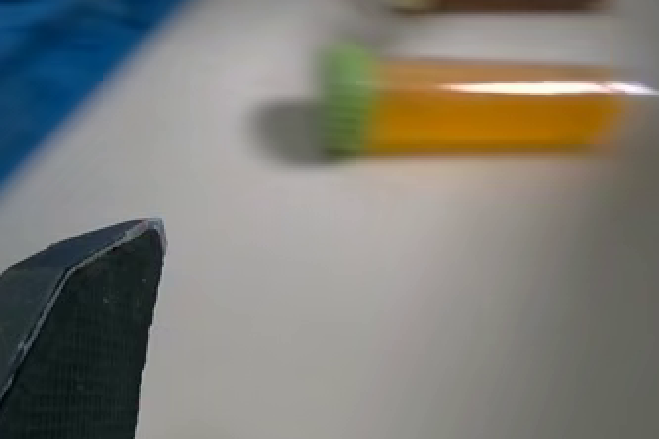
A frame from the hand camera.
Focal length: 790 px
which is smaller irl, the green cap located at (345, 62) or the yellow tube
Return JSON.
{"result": "green cap"}

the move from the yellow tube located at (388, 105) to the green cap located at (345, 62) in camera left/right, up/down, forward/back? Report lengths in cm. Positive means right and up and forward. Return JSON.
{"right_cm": -1.3, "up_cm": 1.3, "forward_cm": -0.2}

